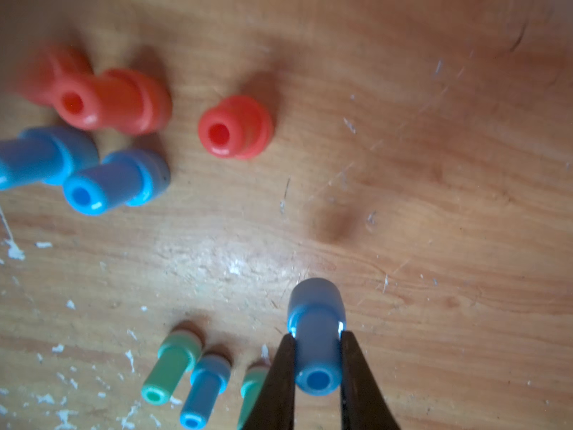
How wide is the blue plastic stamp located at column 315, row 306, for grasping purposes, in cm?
Approx. 1.8 cm
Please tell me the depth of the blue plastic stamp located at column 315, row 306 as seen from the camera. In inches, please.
Approx. 3.9 in
